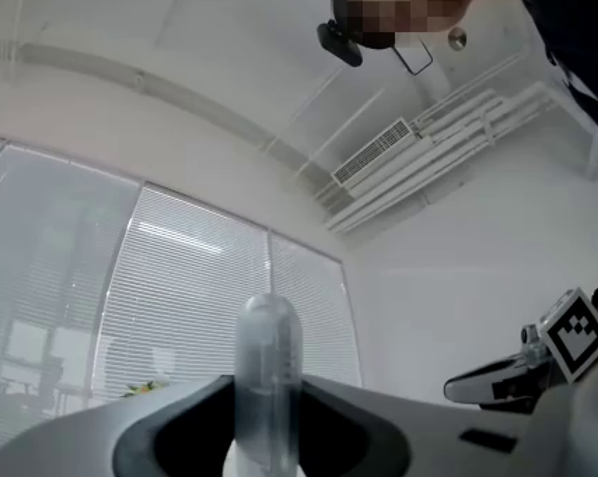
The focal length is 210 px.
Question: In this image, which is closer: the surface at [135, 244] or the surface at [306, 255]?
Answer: The surface at [135, 244]

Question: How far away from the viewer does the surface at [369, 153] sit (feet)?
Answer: 6.2 feet

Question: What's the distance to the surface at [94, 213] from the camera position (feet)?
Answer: 2.8 feet

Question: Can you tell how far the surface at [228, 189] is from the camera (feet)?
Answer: 5.5 feet

